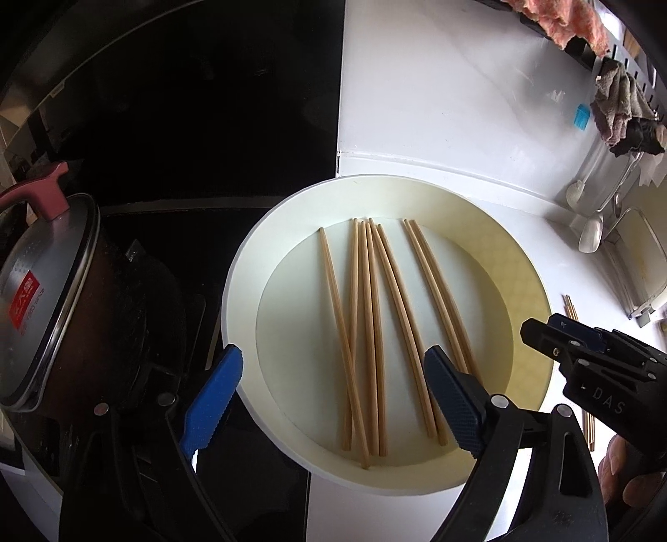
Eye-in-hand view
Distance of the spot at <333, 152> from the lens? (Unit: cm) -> That's 28.0 centimetres.
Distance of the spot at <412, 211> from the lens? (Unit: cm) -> That's 28.9 centimetres.
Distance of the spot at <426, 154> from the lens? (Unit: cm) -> That's 35.1 centimetres.
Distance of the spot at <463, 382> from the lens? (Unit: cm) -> That's 8.0 centimetres.
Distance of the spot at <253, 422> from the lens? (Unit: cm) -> That's 19.4 centimetres.
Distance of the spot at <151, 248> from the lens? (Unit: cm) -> That's 29.2 centimetres.
